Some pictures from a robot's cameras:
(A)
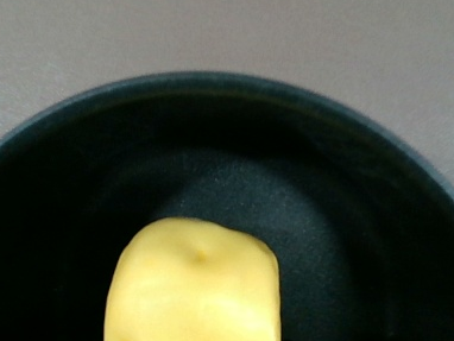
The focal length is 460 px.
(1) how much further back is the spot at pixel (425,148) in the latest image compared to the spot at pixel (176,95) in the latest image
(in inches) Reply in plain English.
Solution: The distance from the camera to the spot at pixel (425,148) in the latest image exceeds that to the spot at pixel (176,95) in the latest image by 2.9 inches.
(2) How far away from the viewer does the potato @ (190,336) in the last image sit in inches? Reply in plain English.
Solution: The potato @ (190,336) in the last image sits 4.9 inches from the camera.
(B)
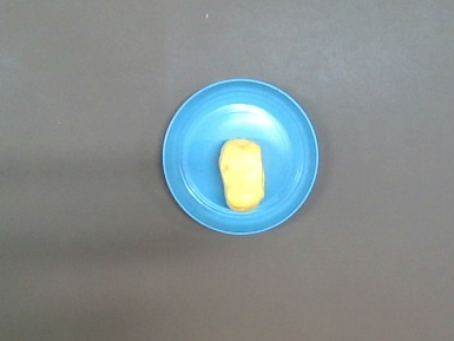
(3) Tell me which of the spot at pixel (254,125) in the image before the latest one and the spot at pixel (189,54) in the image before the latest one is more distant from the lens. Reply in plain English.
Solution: Checking the spot at pixel (254,125) in the image before the latest one against the spot at pixel (189,54) in the image before the latest one, the farther from the camera turns out to be the spot at pixel (189,54) in the image before the latest one.
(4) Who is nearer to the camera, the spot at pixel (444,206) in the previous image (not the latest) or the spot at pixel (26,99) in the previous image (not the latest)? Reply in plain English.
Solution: Looking at the spot at pixel (444,206) in the previous image (not the latest) and the spot at pixel (26,99) in the previous image (not the latest), what sits nearer the lens is the spot at pixel (444,206) in the previous image (not the latest).
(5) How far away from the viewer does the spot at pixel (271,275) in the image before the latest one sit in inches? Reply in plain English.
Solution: The spot at pixel (271,275) in the image before the latest one is at a depth of 5.3 inches.
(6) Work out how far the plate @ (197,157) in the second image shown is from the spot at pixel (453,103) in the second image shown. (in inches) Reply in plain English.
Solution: The plate @ (197,157) in the second image shown and the spot at pixel (453,103) in the second image shown are 13.3 inches apart.
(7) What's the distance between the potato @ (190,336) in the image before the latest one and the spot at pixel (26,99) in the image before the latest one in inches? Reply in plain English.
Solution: Measured in 3D, the distance from the potato @ (190,336) in the image before the latest one to the spot at pixel (26,99) in the image before the latest one is 5.7 inches.
